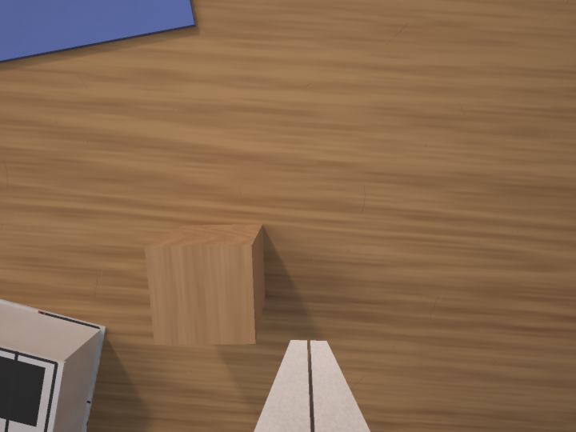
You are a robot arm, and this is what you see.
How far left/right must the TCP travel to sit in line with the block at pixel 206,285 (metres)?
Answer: left 0.036
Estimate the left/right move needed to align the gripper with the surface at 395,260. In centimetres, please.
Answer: right 4.2
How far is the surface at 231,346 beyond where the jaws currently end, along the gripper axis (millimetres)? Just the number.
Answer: 37
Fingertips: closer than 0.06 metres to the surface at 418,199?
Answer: No
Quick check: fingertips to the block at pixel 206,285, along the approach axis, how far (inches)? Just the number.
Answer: 0.3
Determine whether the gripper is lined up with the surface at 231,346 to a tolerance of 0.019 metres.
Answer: No
